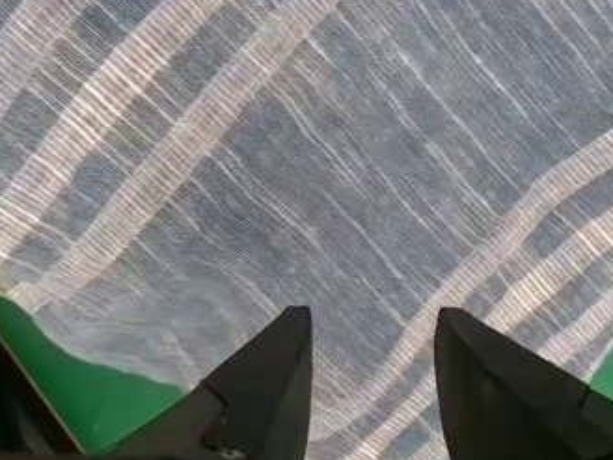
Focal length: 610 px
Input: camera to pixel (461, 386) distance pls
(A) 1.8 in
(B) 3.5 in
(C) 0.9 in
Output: (B)
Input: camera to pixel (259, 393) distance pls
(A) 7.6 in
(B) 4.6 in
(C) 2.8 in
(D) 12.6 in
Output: (C)
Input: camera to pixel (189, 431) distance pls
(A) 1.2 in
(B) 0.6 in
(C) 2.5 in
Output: (C)
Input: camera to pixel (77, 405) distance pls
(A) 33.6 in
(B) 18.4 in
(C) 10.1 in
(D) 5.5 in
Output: (C)
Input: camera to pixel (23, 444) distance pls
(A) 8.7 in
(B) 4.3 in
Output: (A)
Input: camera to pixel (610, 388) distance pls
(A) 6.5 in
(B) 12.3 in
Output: (B)
